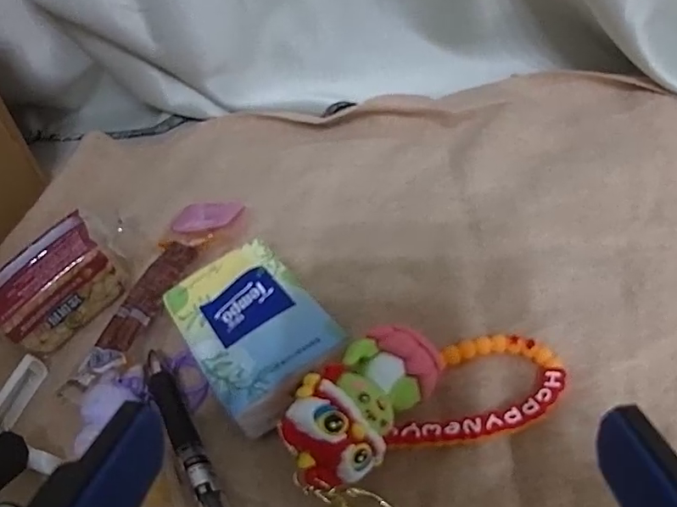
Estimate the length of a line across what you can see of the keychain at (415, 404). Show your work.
Actual size ≈ 4.5 cm
Endpoints: (368, 333), (443, 445)
Size in the image = √((443 − 368)² + (445 − 333)²) = 135 px
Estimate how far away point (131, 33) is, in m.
0.294
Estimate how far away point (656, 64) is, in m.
0.250
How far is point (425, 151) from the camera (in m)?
0.278
